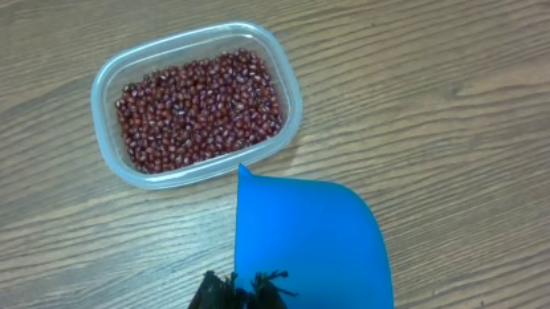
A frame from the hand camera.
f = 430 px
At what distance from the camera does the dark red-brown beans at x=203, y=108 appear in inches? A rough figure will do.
14in.
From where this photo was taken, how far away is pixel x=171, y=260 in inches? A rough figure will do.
15in.
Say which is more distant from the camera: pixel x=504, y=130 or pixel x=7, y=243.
Pixel x=504, y=130.
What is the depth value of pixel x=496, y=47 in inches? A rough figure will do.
18in.
